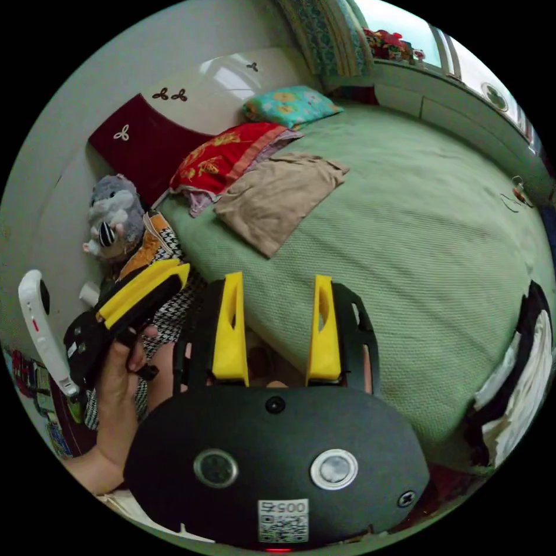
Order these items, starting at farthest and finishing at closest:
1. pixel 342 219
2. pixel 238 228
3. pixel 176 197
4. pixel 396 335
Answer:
pixel 176 197 > pixel 238 228 > pixel 342 219 > pixel 396 335

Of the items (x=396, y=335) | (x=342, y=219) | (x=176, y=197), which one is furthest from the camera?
(x=176, y=197)

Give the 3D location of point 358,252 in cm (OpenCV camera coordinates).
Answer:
(15.4, -5.0, 28.9)

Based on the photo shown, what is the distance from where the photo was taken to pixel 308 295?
0.30 m

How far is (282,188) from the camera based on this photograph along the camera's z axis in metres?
0.38

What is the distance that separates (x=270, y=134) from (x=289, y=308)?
0.67 metres

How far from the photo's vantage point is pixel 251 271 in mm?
358

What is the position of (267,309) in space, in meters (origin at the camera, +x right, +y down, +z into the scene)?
(-0.021, 0.062, 0.319)

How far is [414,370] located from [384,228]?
27.3cm

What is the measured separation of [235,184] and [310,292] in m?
0.37

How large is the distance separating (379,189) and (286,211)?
24.2 cm

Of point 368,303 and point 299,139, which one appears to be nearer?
point 368,303

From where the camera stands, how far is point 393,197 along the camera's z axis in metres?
0.30

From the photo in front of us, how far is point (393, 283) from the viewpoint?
0.25 meters

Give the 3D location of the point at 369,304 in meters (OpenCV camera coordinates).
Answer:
(0.155, 0.044, 0.249)

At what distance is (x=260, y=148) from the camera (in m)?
0.51

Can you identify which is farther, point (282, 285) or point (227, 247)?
point (227, 247)

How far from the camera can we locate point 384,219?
0.29 m

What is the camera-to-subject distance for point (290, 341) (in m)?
0.28

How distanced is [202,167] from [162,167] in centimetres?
26.2

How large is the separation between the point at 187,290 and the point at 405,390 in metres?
0.69

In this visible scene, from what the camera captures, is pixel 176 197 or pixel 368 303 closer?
pixel 368 303

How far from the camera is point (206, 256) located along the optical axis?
41.9 centimetres
